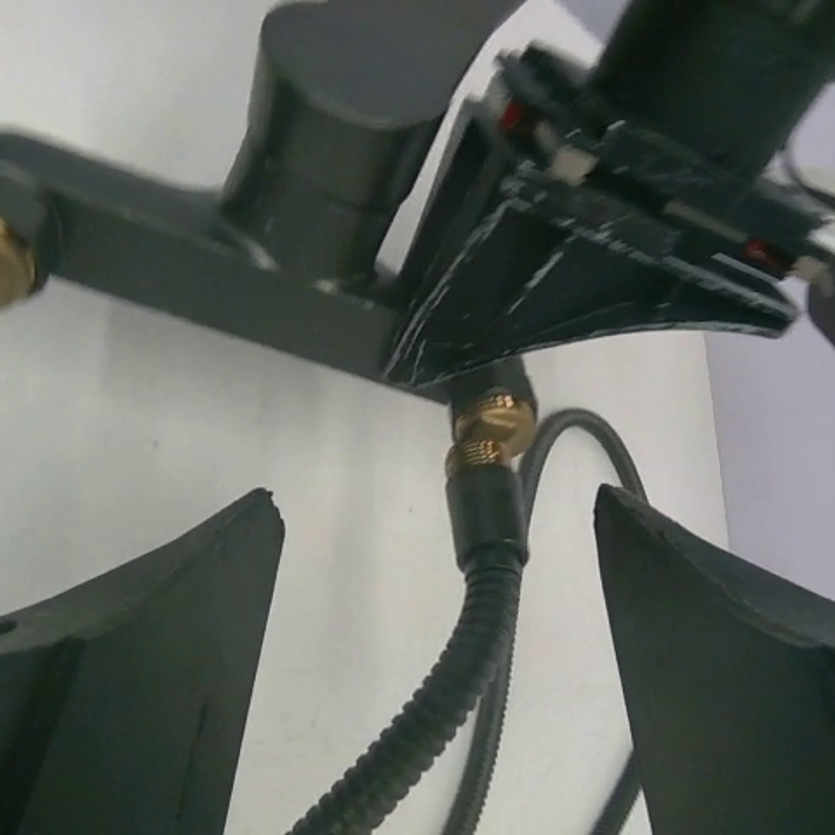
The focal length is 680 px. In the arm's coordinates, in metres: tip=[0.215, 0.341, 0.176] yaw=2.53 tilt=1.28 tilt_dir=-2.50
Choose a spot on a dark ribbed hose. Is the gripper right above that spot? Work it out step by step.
Dark ribbed hose: pixel (470, 799)
Spot straight below the gripper: (140, 550)
Gap right in the image ≈ 0.176 m
Gap up in the image ≈ -0.116 m
Image right, in the arm's axes = (cos(yaw), sin(yaw)) = (cos(2.53), sin(2.53)) = (-0.819, 0.574)
Image up, in the arm's axes = (-sin(yaw), cos(yaw)) = (-0.574, -0.819)
Move = gap right × image right + gap up × image up = 0.176 × (-0.819, 0.574) + (-0.116) × (-0.574, -0.819) = (-0.078, 0.196) m
Target = tip + move = (0.215, 0.341) + (-0.078, 0.196) = (0.137, 0.537) m
Distance to move = √((-0.078)² + 0.196²) = 0.211 m
Lined up (within 0.02 m)? 0.211 ≥ 0.02, so no
